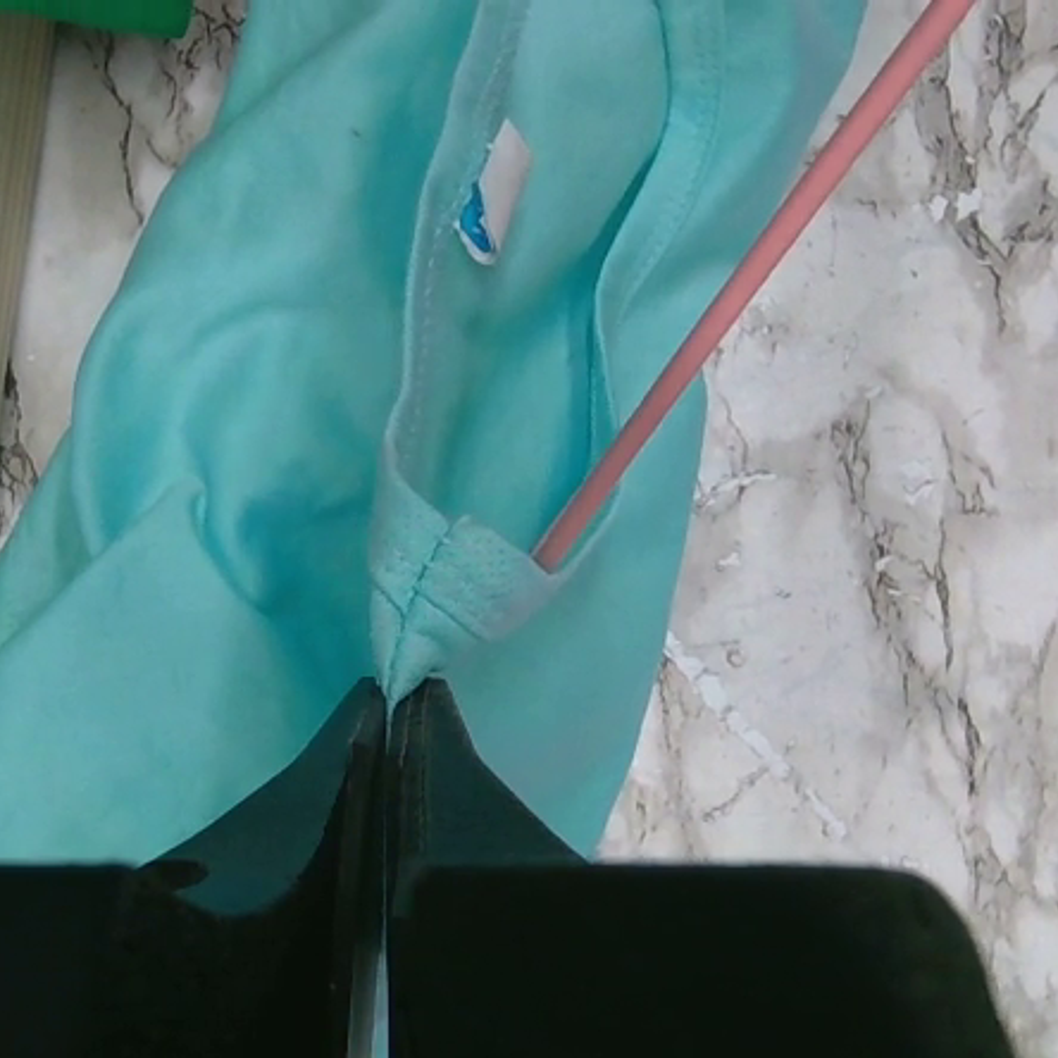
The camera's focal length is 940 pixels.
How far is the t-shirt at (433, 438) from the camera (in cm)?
23.7
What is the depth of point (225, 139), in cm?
23.1
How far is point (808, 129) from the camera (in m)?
0.253
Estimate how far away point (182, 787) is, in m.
0.218
